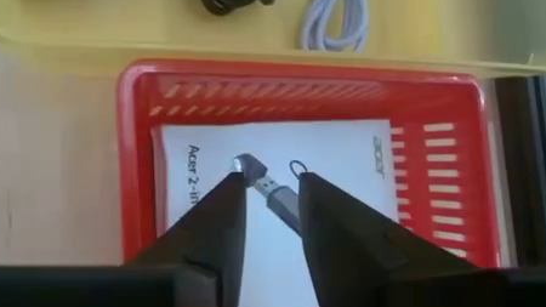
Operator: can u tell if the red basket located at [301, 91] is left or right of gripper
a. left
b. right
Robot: b
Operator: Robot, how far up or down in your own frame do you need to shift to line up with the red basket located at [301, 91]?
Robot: up 0.6 inches
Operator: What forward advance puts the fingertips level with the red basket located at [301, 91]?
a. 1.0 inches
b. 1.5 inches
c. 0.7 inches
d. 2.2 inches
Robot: b
